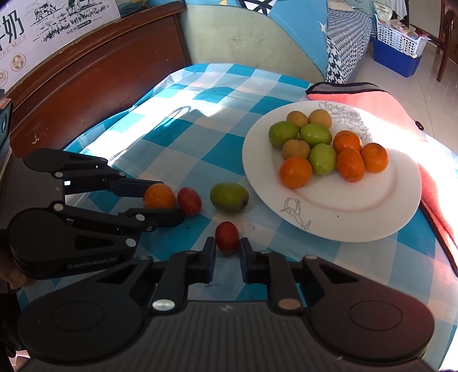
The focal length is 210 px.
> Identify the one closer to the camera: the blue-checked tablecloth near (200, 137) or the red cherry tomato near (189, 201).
The red cherry tomato.
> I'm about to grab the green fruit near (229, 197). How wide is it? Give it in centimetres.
Roughly 3.5 centimetres.
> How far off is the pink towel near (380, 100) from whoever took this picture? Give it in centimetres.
Roughly 22.8 centimetres.
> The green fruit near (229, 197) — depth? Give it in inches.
Roughly 7.0 inches.
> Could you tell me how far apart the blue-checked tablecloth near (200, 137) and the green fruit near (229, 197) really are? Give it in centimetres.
Roughly 12.3 centimetres.
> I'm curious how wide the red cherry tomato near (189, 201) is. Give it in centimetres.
Roughly 2.1 centimetres.
